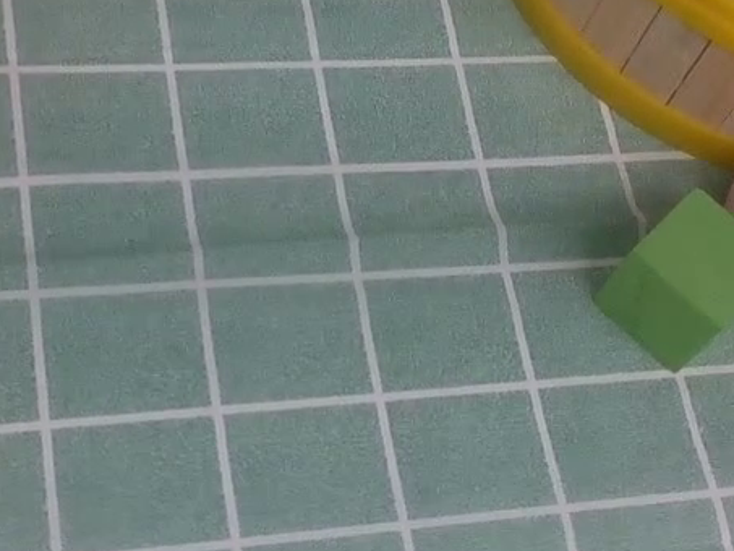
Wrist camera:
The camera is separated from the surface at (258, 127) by 18.4 in.
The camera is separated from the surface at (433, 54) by 19.6 in.
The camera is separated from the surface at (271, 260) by 17.5 in.
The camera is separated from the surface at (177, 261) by 17.2 in.
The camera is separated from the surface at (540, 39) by 20.1 in.
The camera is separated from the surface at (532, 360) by 17.8 in.
